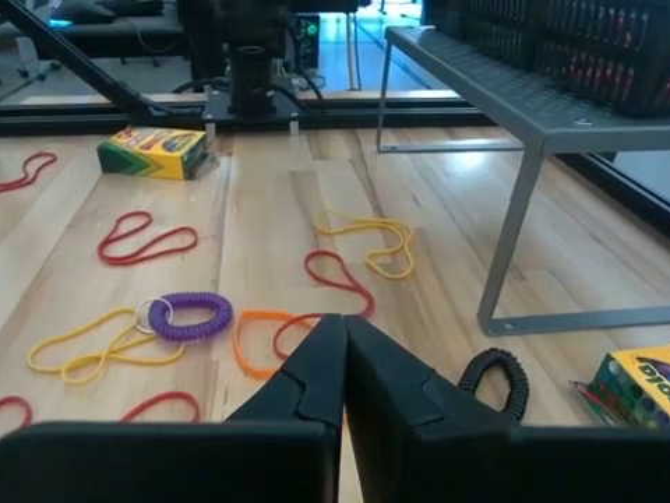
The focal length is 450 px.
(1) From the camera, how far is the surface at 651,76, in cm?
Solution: 22.2
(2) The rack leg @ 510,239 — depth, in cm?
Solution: 26.2
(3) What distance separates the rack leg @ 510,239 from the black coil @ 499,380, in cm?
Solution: 8.2
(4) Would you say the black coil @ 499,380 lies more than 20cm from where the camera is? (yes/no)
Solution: yes
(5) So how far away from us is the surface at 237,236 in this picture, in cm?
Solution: 38.1
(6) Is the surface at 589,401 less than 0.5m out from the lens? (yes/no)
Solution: yes
